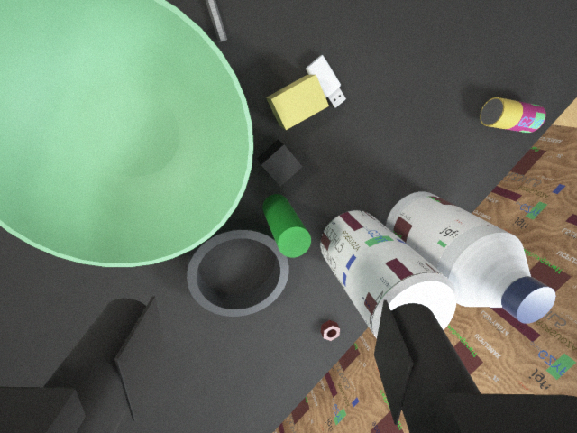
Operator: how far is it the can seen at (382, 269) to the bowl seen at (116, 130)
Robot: Estimated: 22.3 centimeters.
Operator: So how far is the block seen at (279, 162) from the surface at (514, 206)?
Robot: That's roughly 59.0 centimeters.
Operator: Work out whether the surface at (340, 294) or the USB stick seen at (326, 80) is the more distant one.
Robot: Probably the surface at (340, 294).
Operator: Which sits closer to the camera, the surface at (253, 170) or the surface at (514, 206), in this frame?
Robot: The surface at (253, 170), it seems.
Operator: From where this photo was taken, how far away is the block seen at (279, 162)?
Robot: Roughly 25.6 centimeters.
